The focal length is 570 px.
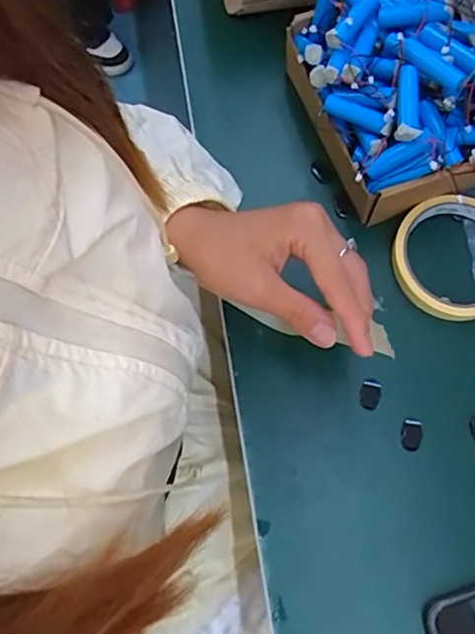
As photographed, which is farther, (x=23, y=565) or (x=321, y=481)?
(x=321, y=481)

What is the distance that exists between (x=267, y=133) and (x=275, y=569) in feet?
1.027

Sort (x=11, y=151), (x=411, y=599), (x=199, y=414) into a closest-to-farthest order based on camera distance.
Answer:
(x=11, y=151) < (x=411, y=599) < (x=199, y=414)

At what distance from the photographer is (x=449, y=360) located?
1.296ft

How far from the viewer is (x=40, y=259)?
19.8 centimetres

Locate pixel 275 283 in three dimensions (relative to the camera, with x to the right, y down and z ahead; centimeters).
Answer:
(2.1, -1.9, 30.5)

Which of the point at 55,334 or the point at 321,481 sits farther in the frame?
the point at 321,481

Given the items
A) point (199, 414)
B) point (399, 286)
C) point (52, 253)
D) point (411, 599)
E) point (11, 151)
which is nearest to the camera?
point (11, 151)

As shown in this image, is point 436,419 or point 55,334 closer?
point 55,334

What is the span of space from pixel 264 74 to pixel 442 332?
10.18 inches

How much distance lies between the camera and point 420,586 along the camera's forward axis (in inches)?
14.24

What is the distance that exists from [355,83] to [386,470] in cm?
25.8

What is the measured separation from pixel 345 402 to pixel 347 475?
0.046 metres

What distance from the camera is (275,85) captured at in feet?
1.505

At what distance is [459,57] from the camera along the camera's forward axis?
34.8 centimetres

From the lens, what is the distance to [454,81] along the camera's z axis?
332mm

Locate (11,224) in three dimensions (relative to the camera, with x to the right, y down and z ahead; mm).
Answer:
(-70, -30, 187)

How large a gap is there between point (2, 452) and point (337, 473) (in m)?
0.248

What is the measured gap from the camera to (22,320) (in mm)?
203

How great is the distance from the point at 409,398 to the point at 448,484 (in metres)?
0.059

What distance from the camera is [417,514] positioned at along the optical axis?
37.3cm

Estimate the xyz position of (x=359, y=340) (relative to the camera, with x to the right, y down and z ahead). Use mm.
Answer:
(65, 12, 298)

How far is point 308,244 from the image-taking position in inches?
11.59
